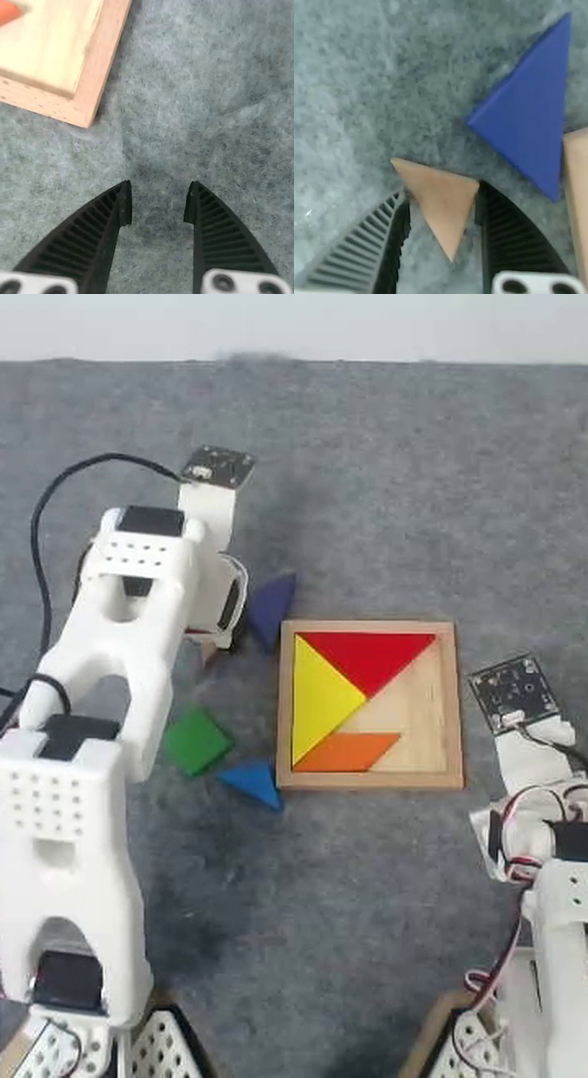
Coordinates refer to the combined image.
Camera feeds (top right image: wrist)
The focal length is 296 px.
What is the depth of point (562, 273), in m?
0.080
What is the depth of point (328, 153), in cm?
11.8
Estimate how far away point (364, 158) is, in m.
0.119
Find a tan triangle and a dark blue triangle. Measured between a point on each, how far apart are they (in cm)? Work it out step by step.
Tan triangle: pixel (444, 207), depth: about 12.0 cm
Dark blue triangle: pixel (531, 117), depth: about 10.8 cm
Difference in the image plane: about 4.7 cm
Depth difference = 12.0 - 10.8 = 1.2 cm
Total distance = sqrt(difference in the image plane^2 + depth difference^2) = sqrt(4.7^2 + 1.2^2) = 4.9 cm
